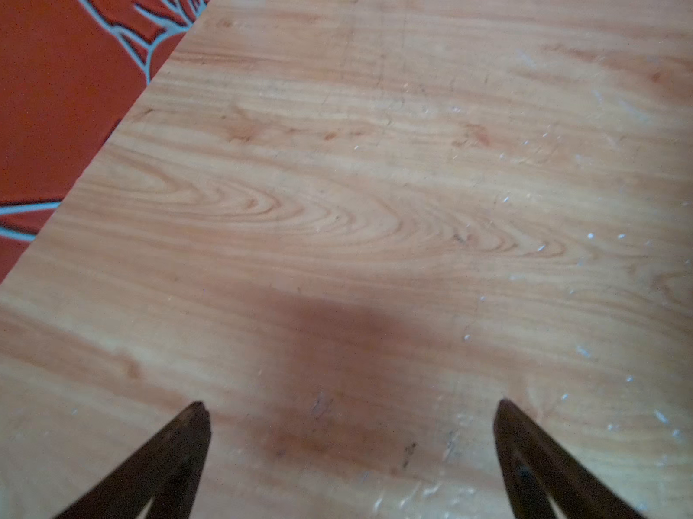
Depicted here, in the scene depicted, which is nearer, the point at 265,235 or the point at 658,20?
the point at 265,235

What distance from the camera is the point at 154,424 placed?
0.156m

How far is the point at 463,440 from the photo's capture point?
14.6 cm

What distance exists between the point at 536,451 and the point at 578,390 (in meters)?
0.113

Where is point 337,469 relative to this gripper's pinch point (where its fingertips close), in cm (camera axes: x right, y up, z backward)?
(-0.4, -4.7, -4.8)

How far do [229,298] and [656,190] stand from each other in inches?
11.31

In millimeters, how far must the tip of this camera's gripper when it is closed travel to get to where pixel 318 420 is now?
65

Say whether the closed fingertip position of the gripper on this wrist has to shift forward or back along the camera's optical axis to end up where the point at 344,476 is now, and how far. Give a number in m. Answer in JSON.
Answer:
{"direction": "forward", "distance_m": 0.047}

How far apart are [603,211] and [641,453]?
12.9 cm

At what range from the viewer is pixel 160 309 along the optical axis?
0.180 meters

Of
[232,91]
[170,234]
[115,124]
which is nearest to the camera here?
[170,234]

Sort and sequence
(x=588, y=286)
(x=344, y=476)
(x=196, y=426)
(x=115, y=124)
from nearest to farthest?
(x=196, y=426)
(x=344, y=476)
(x=588, y=286)
(x=115, y=124)

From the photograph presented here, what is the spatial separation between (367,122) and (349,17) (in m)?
0.139

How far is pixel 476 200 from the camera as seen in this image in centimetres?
19.8

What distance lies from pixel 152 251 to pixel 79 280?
47 millimetres

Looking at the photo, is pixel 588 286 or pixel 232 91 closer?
pixel 588 286

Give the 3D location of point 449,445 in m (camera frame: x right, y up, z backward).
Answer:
(0.050, -0.085, -0.145)

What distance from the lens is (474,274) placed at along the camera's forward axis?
0.178 meters

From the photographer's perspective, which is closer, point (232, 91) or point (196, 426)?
point (196, 426)

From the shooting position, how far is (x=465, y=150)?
21.4 centimetres

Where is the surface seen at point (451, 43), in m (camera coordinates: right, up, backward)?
(0.097, 0.187, -0.263)

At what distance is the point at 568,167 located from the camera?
203mm

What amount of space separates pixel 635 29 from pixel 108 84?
0.491 metres

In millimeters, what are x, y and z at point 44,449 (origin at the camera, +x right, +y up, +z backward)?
(-156, -92, -154)

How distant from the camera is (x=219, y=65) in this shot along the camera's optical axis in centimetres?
26.8

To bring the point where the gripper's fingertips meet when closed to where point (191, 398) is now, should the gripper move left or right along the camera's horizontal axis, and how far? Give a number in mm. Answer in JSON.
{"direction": "left", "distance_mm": 83}

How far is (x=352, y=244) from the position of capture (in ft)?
0.622
